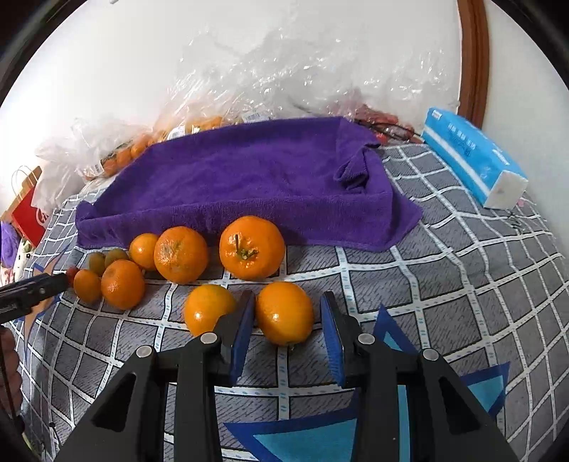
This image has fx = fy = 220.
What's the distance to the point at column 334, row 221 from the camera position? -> 0.150 m
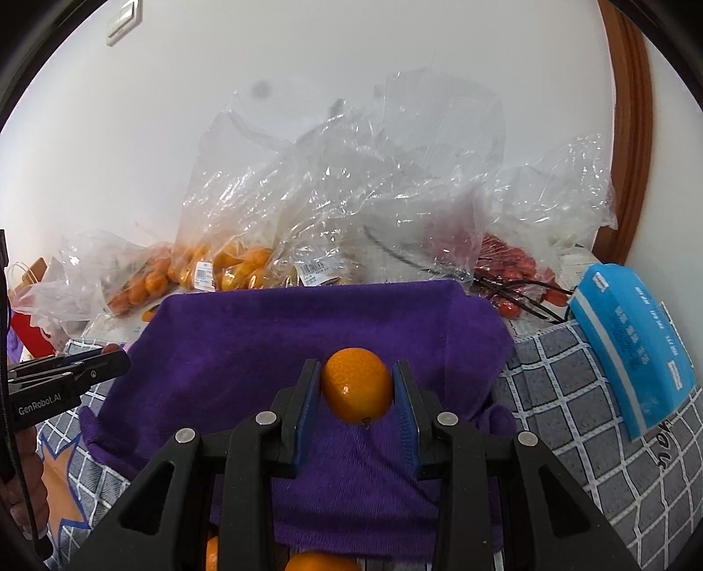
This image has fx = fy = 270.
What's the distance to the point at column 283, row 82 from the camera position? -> 0.248 m
